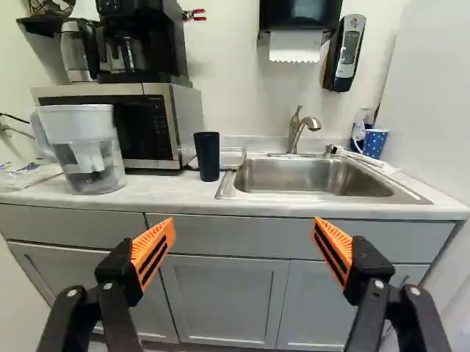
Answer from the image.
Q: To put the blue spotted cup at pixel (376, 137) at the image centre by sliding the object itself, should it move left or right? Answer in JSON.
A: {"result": "left"}
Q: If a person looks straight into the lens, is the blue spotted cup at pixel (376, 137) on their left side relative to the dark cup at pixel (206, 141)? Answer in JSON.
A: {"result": "yes"}
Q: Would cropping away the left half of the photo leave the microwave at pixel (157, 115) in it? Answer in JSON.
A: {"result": "no"}
